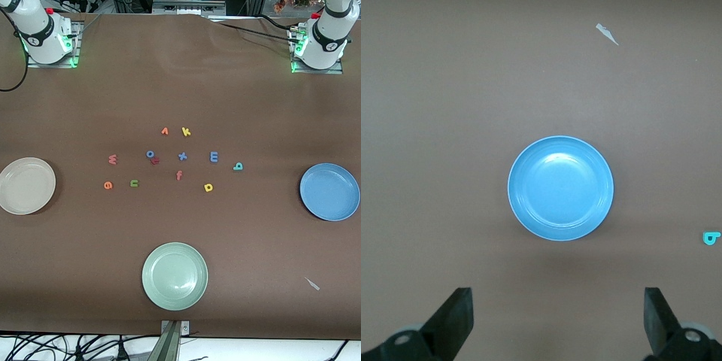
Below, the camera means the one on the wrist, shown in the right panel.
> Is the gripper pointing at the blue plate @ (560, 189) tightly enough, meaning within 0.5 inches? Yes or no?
no
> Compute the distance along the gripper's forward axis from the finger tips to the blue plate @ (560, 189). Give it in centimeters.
Something like 40.0 centimeters.
